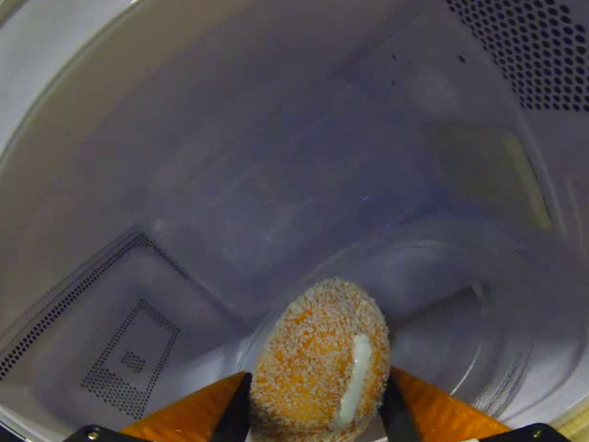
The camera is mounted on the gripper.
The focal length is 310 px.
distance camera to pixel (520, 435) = 5 centimeters
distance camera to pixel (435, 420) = 8 centimeters
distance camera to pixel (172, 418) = 9 centimeters
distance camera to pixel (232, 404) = 11 centimeters
